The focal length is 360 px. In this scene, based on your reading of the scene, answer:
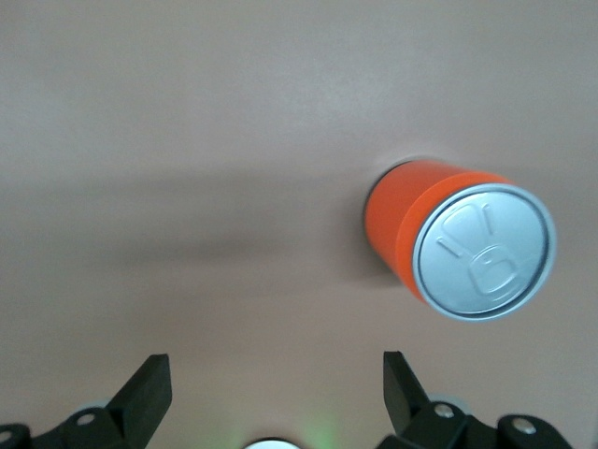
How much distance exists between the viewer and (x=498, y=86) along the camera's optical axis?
0.558 meters

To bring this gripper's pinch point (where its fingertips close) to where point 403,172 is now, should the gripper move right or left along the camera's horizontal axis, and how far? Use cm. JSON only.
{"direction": "right", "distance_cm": 16.0}

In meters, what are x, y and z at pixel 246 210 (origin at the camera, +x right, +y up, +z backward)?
(-0.089, 0.026, -0.587)

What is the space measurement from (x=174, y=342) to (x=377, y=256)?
390mm

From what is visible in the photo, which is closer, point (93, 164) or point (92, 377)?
point (93, 164)

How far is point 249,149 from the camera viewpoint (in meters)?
0.562

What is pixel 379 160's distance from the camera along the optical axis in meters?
0.578

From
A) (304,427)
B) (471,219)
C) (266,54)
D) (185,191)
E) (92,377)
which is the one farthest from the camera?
(304,427)

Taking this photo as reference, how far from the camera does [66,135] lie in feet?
1.772

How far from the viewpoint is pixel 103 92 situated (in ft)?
1.729

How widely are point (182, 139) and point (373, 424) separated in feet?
2.101

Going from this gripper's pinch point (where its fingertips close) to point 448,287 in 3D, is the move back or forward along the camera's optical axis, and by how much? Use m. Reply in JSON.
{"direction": "forward", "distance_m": 0.252}

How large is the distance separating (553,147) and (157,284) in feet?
2.289

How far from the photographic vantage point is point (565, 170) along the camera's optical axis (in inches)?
23.57

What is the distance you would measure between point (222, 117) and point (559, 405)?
0.852 metres

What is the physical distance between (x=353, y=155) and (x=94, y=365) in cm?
58.6

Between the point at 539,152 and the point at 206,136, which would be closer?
the point at 206,136

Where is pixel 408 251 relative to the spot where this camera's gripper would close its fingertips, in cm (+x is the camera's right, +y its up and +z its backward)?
(13.4, 3.1, -25.0)

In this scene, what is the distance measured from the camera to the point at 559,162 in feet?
1.950

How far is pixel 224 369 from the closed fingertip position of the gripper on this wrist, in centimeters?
55.5

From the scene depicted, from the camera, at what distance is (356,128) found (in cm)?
56.3

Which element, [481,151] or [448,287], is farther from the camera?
[481,151]

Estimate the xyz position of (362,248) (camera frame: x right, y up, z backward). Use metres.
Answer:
(0.103, -0.038, -0.616)

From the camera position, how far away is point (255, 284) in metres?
0.623

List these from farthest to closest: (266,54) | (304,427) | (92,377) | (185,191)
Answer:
(304,427) → (92,377) → (185,191) → (266,54)

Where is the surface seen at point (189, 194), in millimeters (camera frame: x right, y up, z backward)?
(-178, 51, -575)

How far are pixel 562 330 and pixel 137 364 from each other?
797 millimetres
